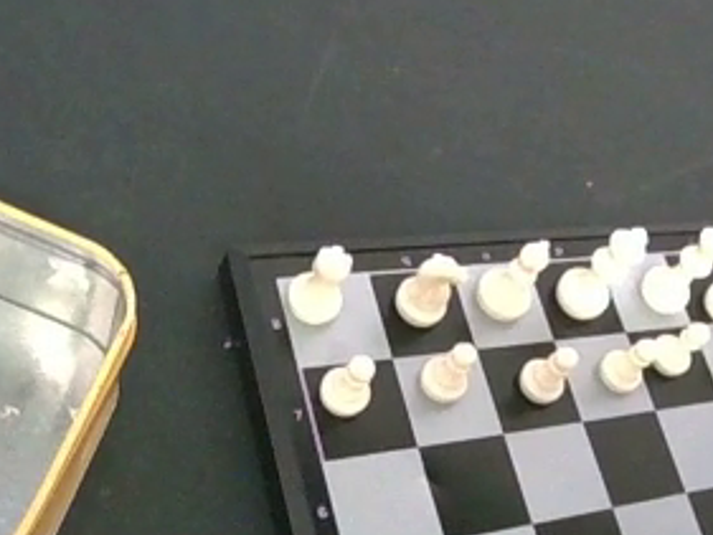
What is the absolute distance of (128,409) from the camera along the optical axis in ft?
1.008

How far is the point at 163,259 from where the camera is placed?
1.108 feet

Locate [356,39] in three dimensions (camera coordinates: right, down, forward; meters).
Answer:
(0.001, -0.092, 0.418)

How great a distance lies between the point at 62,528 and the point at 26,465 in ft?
0.069

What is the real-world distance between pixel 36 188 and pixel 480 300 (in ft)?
0.500

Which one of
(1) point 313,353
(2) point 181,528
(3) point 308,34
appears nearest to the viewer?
(2) point 181,528

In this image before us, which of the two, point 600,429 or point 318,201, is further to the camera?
point 318,201

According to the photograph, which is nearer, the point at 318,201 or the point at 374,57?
the point at 318,201

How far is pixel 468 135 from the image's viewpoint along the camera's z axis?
0.409 meters

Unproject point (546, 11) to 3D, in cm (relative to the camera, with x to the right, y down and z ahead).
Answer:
(8.8, -11.6, 46.5)

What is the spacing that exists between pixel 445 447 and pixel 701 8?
1.000 ft

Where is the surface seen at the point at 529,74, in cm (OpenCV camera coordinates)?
(7.6, -8.3, 43.9)

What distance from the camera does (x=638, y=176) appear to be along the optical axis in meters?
0.428

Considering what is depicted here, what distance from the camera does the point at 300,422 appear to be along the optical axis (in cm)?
30.5

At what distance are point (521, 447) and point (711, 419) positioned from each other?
81mm

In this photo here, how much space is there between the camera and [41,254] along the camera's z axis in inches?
10.93

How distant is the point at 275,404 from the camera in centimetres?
30.7

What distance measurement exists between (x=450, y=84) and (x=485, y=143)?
31mm

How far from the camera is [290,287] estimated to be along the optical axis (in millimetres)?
323

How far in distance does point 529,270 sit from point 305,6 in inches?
6.25

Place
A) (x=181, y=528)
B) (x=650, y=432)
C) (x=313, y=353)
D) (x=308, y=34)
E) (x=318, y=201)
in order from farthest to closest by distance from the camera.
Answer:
(x=308, y=34), (x=318, y=201), (x=650, y=432), (x=313, y=353), (x=181, y=528)

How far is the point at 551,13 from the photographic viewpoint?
0.466m
